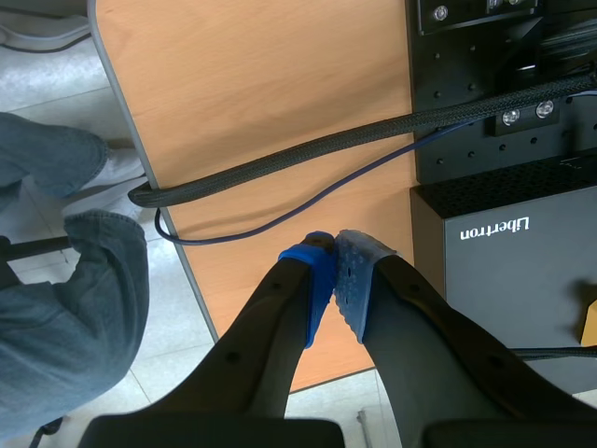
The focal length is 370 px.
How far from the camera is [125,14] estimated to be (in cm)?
27.0

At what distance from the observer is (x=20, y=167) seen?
0.681m

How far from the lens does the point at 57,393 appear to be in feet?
2.140

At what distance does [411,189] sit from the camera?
35.0 centimetres

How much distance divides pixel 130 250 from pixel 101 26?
28.96 inches

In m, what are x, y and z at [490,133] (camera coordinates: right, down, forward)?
(0.171, -0.089, 0.330)

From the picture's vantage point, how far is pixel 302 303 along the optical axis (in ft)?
0.335

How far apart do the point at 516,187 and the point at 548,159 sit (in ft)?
0.225

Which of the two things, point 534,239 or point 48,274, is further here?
point 48,274

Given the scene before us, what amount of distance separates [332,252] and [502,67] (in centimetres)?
27.8

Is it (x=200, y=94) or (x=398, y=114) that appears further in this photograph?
(x=398, y=114)

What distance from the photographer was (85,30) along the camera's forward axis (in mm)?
854

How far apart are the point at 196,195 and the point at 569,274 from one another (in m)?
0.334

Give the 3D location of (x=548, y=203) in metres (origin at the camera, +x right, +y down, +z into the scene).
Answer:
(0.197, -0.022, 0.290)

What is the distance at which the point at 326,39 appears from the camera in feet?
0.954

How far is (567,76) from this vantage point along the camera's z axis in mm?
284

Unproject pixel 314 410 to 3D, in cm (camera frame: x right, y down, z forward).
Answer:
(5.7, 75.2, 153.6)

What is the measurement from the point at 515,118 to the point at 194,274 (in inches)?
13.02

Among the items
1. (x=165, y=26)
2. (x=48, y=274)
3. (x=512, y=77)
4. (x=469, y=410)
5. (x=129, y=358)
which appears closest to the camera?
(x=469, y=410)

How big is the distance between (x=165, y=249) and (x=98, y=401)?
73.3cm

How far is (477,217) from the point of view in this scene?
0.945 ft

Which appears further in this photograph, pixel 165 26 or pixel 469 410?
pixel 165 26

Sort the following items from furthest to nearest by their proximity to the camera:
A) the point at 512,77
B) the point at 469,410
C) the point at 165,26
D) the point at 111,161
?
1. the point at 111,161
2. the point at 512,77
3. the point at 165,26
4. the point at 469,410
